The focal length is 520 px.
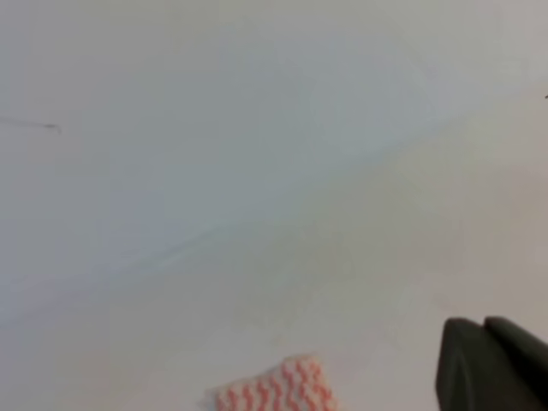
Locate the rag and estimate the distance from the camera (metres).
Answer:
(274, 393), 0.391 metres

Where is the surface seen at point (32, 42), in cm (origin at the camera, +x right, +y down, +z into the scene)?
(-16.4, -12.6, 37.1)

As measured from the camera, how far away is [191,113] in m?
0.431

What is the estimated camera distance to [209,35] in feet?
1.246

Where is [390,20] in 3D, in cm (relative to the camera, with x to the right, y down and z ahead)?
(9.4, -15.1, 39.4)

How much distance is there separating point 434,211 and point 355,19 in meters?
0.172

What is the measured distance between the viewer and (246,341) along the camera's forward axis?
0.435m

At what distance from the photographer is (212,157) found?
0.474 m

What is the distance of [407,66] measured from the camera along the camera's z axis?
0.434 metres

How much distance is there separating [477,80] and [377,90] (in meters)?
0.093

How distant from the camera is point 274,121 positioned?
1.483 ft

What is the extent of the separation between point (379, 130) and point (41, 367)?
38.9 cm

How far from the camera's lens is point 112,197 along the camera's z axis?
49.4cm

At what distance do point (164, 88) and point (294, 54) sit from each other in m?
0.104

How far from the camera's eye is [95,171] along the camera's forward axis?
469 mm
